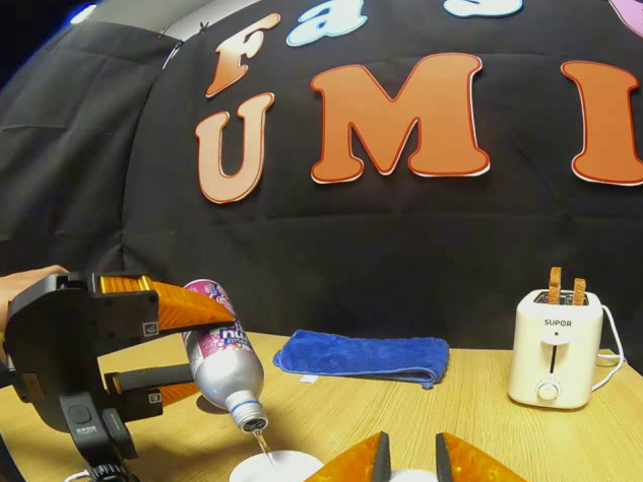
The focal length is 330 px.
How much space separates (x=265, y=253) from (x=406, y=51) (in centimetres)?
60.4

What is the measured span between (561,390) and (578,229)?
32.8 cm

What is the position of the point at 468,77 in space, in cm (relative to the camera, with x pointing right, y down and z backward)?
(24.7, -37.4, -50.6)

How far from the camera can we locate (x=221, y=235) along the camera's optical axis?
0.808 meters

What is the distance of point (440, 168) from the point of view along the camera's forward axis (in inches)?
21.91

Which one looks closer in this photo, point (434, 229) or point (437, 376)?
point (437, 376)

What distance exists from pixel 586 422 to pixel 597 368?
0.199 meters

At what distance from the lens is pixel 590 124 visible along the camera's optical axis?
1.290ft

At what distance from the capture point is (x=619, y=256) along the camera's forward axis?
0.392 metres

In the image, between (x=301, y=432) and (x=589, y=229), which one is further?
(x=589, y=229)

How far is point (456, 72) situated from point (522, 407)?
2.205 ft

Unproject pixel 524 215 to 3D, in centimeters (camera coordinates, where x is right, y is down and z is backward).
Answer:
(34.9, -6.4, -48.8)

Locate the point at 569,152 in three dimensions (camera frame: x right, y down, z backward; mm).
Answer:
(411, -203, -428)

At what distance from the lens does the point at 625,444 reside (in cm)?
15.9

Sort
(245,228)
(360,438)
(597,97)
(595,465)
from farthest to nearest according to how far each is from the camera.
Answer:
1. (245,228)
2. (597,97)
3. (360,438)
4. (595,465)

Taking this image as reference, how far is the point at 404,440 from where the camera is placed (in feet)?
0.983

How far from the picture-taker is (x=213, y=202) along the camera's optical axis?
830 millimetres

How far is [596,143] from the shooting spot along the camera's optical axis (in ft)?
1.287

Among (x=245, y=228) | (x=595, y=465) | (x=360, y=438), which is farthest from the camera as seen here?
(x=245, y=228)

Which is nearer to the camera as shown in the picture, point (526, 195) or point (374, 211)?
point (526, 195)

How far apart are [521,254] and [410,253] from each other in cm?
21.1

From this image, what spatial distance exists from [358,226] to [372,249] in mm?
59

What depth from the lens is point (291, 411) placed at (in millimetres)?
408
